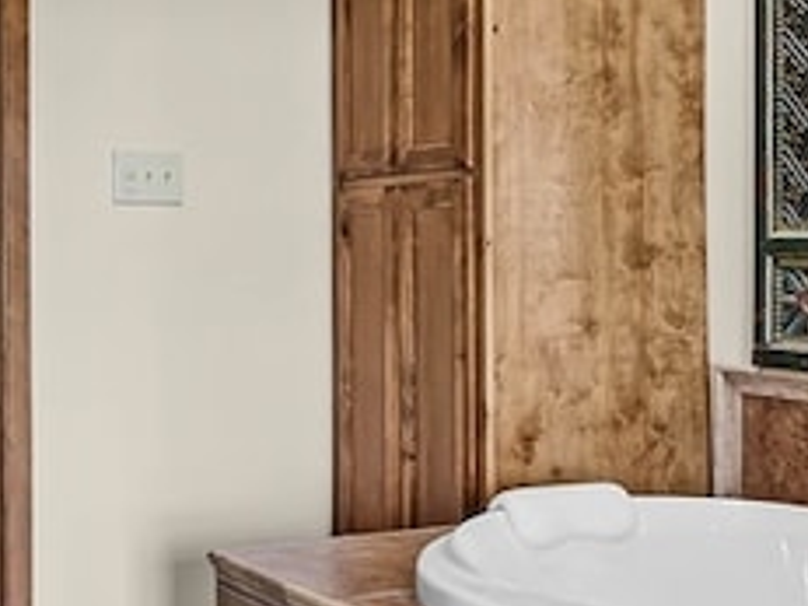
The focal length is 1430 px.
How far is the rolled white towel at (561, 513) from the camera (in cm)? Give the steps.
Opposite edges: (485, 520), (636, 507)
True size ≈ 26.6 cm
Apparent size = √((636 − 485)² + (520 − 507)²) = 152 px
Distance = focal length × true size / apparent size = 1430 × 26.6 / 152 = 250.2 cm
